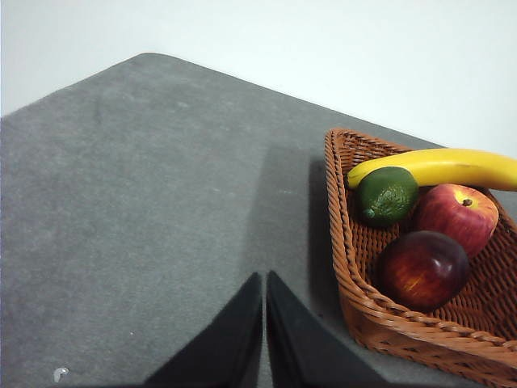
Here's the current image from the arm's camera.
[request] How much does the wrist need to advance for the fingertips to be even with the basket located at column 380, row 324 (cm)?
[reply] The basket located at column 380, row 324 is 6.9 cm ahead.
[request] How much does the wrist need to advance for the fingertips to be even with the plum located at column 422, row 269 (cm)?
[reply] The plum located at column 422, row 269 is 12.3 cm ahead.
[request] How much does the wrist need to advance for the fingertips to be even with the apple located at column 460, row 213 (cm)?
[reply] The apple located at column 460, row 213 is 19.2 cm ahead.
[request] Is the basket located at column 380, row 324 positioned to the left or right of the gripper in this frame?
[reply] For the basket located at column 380, row 324, it's right.
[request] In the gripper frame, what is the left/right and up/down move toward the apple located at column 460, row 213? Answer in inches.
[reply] In the gripper's frame, pointing the fingers straight at the apple located at column 460, row 213 calls for a shift of 6.7 in to the right and 2.3 in down.
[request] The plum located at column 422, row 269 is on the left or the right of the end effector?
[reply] Should be right.
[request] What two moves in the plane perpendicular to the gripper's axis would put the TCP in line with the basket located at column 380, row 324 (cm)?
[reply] Shift 6.6 cm to the right and 7.4 cm down.
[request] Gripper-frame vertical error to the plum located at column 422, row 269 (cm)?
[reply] The up/down offset of the plum located at column 422, row 269 from the tool axis, in the end effector's frame, is 7.1 cm down.
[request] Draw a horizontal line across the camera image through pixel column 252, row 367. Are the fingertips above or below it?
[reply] In the camera image, the fingertips are above pixel column 252, row 367.
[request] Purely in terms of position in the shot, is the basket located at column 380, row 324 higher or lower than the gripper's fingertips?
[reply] The basket located at column 380, row 324 is lower in the shot.
